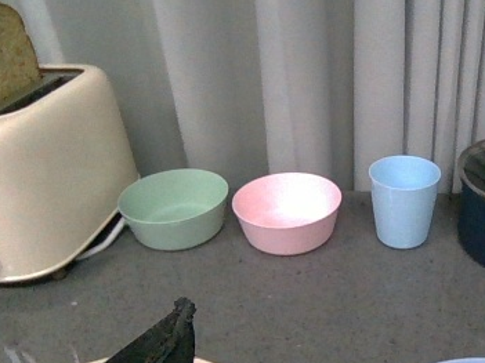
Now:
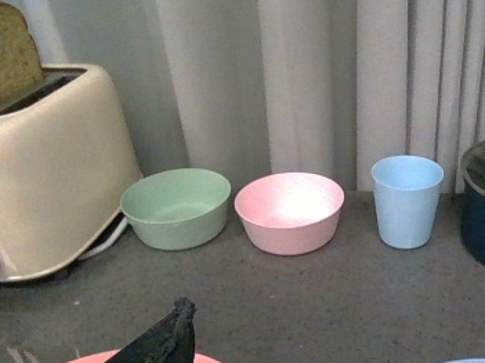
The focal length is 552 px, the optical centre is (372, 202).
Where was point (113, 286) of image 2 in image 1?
[111, 286]
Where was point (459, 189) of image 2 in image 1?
[456, 189]
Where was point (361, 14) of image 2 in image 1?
[358, 14]
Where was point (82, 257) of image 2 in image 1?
[79, 257]
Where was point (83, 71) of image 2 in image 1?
[80, 71]
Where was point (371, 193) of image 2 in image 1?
[368, 194]
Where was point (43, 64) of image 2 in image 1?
[40, 64]
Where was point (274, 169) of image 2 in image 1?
[271, 169]
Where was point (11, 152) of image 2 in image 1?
[9, 153]
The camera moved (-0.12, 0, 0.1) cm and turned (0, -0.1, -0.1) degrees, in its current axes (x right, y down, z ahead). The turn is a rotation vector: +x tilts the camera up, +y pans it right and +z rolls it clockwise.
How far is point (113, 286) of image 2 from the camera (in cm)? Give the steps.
Match in image 1: (111, 286)
Lens distortion: small
Without the rotation = (111, 286) rotated by (0, 0.1, 0.1) degrees = (112, 285)
Parallax in x = 112 − 113 = -1 px, too small to triangulate
Depth ≈ 53.4 cm
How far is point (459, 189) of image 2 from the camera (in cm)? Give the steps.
Match in image 1: (456, 189)
Lens distortion: small
Without the rotation = (456, 189) rotated by (0, 0.1, 0.1) degrees = (457, 189)
Parallax in x = 457 − 459 = -2 px, too small to triangulate
Depth ≈ 68.2 cm
